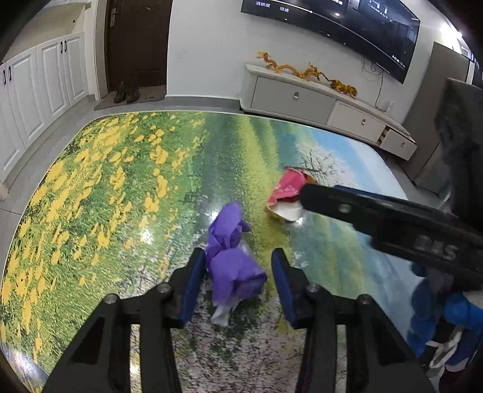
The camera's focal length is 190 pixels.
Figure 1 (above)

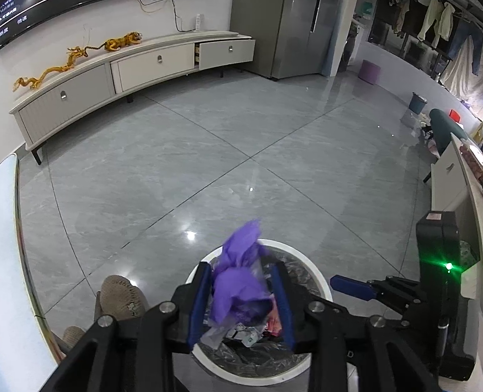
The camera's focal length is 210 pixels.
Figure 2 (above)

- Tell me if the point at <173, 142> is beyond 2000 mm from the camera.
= No
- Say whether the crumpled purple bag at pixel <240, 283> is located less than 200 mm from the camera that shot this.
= Yes
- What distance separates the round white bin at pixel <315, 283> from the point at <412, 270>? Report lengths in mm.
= 673
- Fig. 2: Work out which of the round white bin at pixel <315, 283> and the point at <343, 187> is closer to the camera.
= round white bin at pixel <315, 283>
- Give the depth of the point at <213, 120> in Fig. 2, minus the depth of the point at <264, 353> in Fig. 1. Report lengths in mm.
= 1004
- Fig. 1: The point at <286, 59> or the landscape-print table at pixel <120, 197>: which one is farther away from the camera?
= point at <286, 59>
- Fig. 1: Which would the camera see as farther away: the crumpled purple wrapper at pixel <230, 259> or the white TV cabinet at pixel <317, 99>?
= white TV cabinet
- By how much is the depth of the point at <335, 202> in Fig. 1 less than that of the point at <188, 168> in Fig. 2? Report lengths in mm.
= 738
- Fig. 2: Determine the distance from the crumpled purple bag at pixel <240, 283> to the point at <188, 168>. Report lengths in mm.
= 787
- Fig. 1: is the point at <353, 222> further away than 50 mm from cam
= Yes
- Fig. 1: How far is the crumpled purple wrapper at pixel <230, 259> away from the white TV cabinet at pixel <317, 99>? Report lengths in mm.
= 1311
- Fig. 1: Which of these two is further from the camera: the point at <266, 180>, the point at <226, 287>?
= point at <266, 180>
